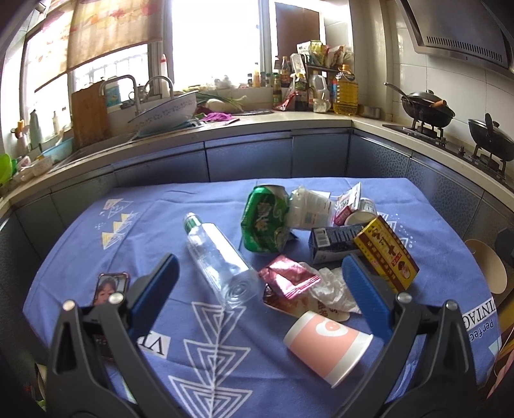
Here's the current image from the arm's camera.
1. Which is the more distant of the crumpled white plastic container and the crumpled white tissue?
crumpled white plastic container
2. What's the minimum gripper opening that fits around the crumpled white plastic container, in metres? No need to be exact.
0.06
